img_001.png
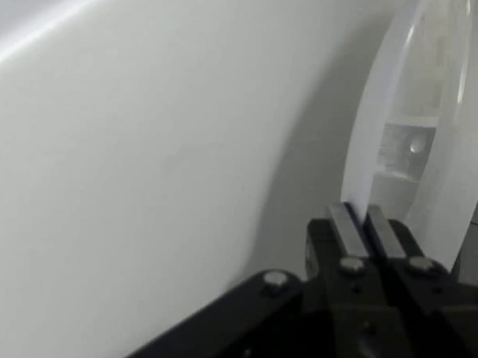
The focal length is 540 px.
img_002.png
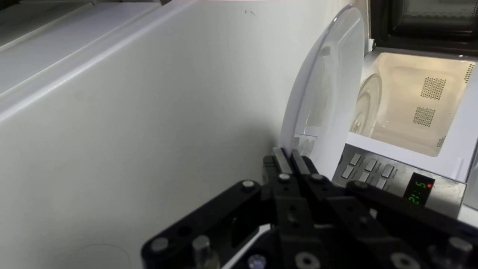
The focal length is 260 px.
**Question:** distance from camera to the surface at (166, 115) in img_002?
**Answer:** about 25.8 centimetres

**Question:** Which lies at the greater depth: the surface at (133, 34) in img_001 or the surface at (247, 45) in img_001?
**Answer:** the surface at (247, 45) in img_001

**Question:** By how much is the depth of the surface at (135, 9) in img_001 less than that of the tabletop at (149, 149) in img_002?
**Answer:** 12.3 centimetres

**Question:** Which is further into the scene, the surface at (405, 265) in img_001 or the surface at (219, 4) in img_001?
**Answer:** the surface at (219, 4) in img_001

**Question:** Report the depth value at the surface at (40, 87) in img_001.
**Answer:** about 11.8 centimetres

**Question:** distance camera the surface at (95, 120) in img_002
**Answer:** about 20.8 centimetres

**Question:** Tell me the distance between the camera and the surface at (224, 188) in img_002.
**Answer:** about 37.5 centimetres

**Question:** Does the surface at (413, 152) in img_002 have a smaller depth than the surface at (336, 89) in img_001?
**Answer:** nope

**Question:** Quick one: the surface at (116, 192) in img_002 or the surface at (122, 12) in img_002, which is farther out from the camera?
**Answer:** the surface at (122, 12) in img_002

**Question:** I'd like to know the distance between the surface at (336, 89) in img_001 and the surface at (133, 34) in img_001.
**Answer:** about 11.3 centimetres

